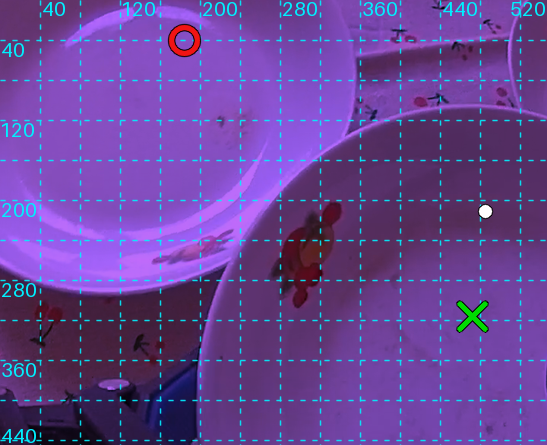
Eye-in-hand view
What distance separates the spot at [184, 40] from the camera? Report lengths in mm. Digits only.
264
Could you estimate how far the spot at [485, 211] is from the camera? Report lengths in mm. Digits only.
169
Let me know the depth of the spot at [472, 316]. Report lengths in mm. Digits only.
163
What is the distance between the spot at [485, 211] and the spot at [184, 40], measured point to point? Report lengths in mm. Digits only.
169
